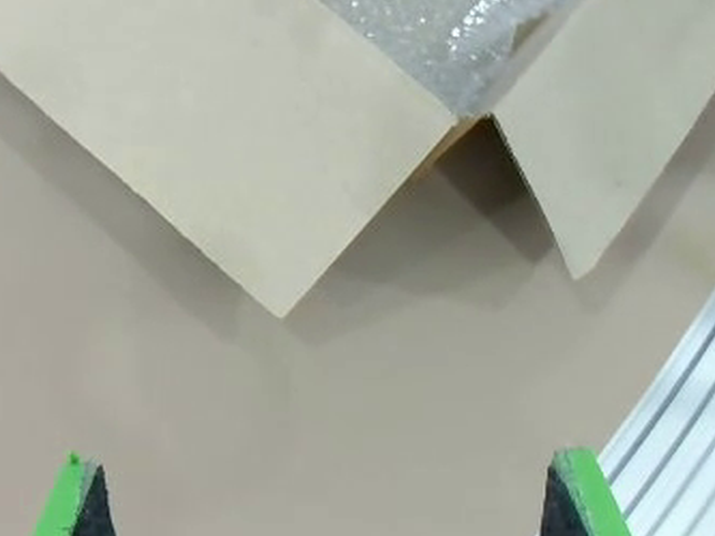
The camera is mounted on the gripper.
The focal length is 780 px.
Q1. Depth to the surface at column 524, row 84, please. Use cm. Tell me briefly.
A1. The distance from the camera to the surface at column 524, row 84 is 32.1 cm.

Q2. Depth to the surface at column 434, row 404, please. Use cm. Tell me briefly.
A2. The distance from the camera to the surface at column 434, row 404 is 40.9 cm.

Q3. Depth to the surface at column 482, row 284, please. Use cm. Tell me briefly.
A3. The distance from the camera to the surface at column 482, row 284 is 42.3 cm.

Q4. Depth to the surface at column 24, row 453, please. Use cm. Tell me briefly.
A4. The distance from the camera to the surface at column 24, row 453 is 36.9 cm.

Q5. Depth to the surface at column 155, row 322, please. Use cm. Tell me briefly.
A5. The distance from the camera to the surface at column 155, row 322 is 39.0 cm.

